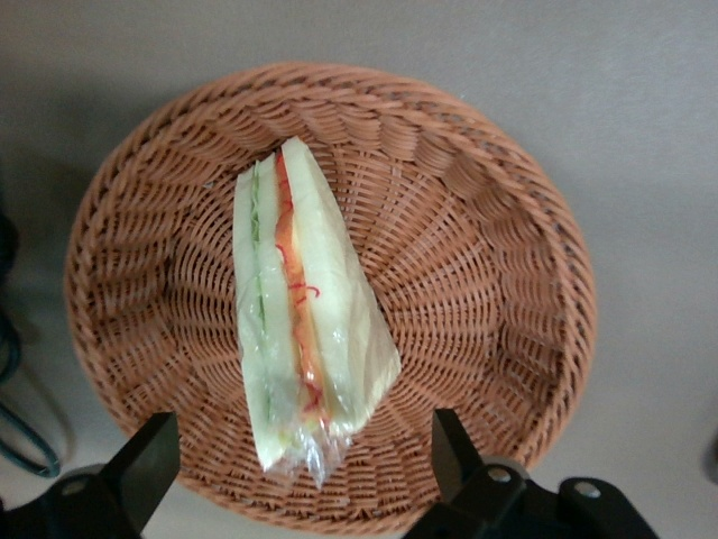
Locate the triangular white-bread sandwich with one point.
(301,308)

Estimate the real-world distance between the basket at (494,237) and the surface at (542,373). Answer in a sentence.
The 3D distance between the basket at (494,237) and the surface at (542,373) comes to 8.2 centimeters.

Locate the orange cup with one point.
I'd need a view that shows the orange cup, and this one doesn't.

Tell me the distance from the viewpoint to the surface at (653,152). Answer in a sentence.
Looking through the camera, the surface at (653,152) is about 24.3 centimeters away.

